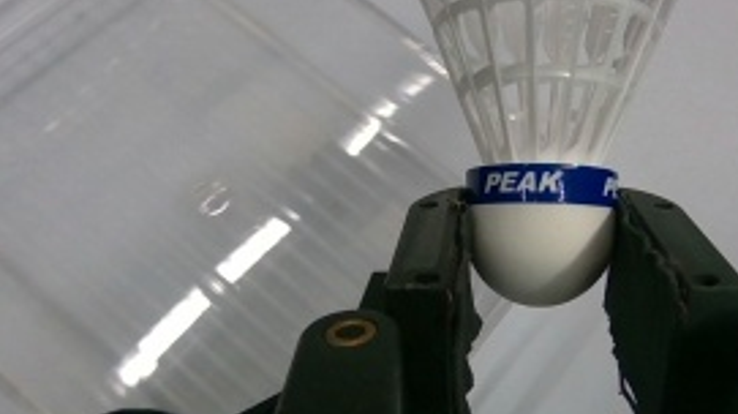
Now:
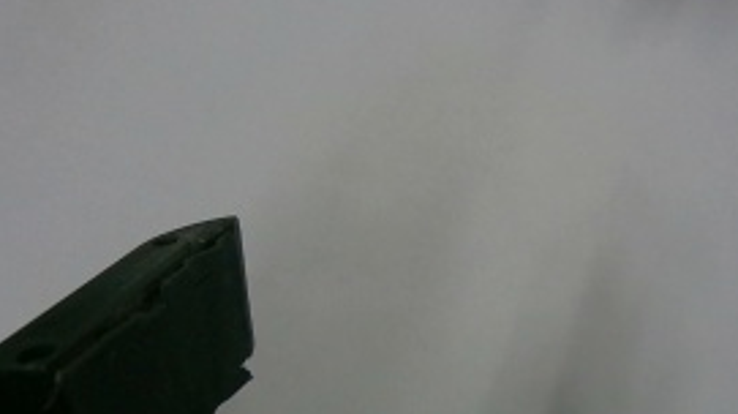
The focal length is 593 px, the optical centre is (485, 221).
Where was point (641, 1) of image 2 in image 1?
out of view
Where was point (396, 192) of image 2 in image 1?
[716, 39]
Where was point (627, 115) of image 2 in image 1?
out of view
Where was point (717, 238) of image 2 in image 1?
out of view
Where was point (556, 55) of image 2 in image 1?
out of view
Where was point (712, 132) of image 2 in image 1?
out of view
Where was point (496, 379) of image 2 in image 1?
out of view
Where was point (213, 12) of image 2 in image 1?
out of view
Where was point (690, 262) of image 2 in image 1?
out of view
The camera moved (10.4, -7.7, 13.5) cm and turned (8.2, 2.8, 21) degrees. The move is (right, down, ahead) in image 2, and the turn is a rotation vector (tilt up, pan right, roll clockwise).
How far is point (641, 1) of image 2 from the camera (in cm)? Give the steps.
Same point in image 1: out of view, so can't triangulate
Depth by eye ≈ 24.7 cm
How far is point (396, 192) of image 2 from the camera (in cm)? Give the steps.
Same point in image 1: (716, 39)
Lens distortion: small
Corrected for the turn = (716, 39) rotated by (-8.2, -2.8, -21) degrees = (615, 68)
Disparity in x = 615 − 396 = 219 px
Pixels from centre = 615 − 485 = 130 px
Depth = (focal length × move right − pixels from centre × move ahead) ÷ disparity = (593 × 10.4 − 130 × 13.5) ÷ 219 = (6167.2 − 1755) ÷ 219 = 4412.2 ÷ 219 = 20.1 cm
